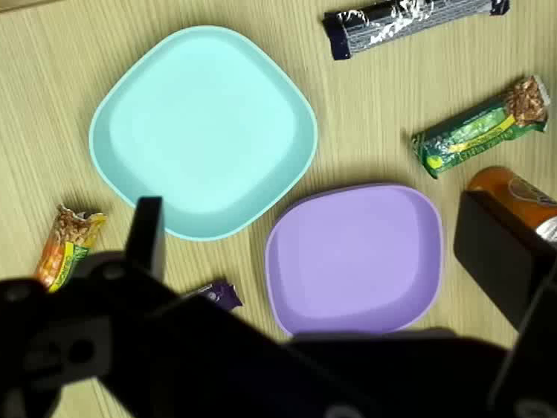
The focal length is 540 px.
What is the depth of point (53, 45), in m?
0.477
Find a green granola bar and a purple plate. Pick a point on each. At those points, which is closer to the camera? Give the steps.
Green granola bar: pixel (509, 114), depth ≈ 51.7 cm
Purple plate: pixel (354, 243), depth ≈ 57.9 cm
Compare the depths: 51.7 < 57.9
Closer: green granola bar
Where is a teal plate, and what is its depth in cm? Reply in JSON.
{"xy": [201, 133], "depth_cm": 52.0}
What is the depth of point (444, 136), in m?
0.520
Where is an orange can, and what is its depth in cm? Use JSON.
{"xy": [542, 213], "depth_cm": 47.9}
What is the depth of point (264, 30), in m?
0.488
